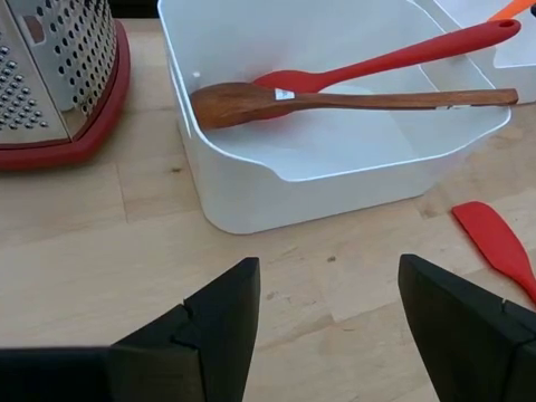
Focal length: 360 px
> How much should the claw move across and up or down to aim at the red spoon at pixel <391, 61> (cm)?
Shift 5.4 cm right and 6.3 cm up.
> Is the gripper's aim off the brown spoon at pixel <346, 101> by no more than 2 cm?
No
> How far forward along the gripper's axis does the red spoon at pixel <391, 61> sit relative to the gripper's fingertips (cm)?
Around 15.9 cm forward.
> What is the remaining forward travel for the fingers to reach the red spatula at pixel <503, 251> (cm)?
13.9 cm or so.
> Left of the end effector or right of it, where's the red spatula at pixel <503, 251>?
Right, no doubt.
